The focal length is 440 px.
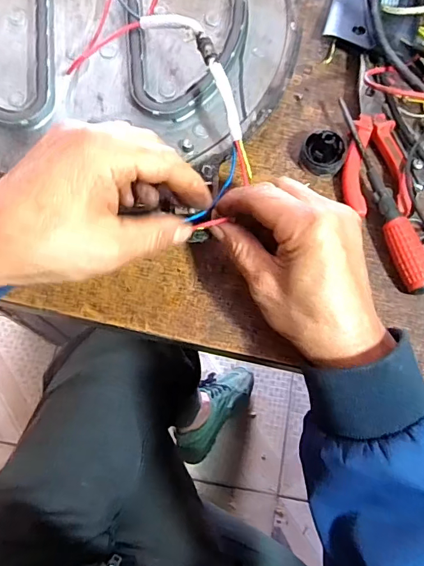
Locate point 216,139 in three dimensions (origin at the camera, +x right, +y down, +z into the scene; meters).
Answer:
(0.003, -0.108, 0.338)

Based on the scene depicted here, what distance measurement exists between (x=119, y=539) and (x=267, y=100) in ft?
1.555

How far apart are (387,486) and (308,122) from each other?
0.288 m

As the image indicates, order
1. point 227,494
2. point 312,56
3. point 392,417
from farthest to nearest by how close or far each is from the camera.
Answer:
point 227,494 > point 312,56 > point 392,417

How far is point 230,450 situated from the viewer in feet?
3.374

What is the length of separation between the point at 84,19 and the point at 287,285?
282mm

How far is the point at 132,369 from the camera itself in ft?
1.719

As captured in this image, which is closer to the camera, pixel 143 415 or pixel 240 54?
pixel 240 54

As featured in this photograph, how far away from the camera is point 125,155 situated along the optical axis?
23.7 centimetres

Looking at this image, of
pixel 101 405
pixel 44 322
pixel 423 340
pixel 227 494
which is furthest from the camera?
pixel 227 494

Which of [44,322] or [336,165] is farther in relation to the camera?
[44,322]

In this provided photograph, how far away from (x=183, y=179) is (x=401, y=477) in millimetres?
210

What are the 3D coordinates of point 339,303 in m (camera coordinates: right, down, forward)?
(0.073, 0.012, 0.252)

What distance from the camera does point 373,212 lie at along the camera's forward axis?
34.2cm

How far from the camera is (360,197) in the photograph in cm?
34.3

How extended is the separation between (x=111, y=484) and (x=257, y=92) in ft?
1.409

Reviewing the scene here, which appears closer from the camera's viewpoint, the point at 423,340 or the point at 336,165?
the point at 423,340

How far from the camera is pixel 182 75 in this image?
35.5 centimetres

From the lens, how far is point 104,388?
20.06 inches

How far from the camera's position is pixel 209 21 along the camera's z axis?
367mm

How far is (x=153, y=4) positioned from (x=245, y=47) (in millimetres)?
85

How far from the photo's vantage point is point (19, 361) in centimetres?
114.3

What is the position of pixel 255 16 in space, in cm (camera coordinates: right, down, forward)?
(3.6, -21.8, 36.9)
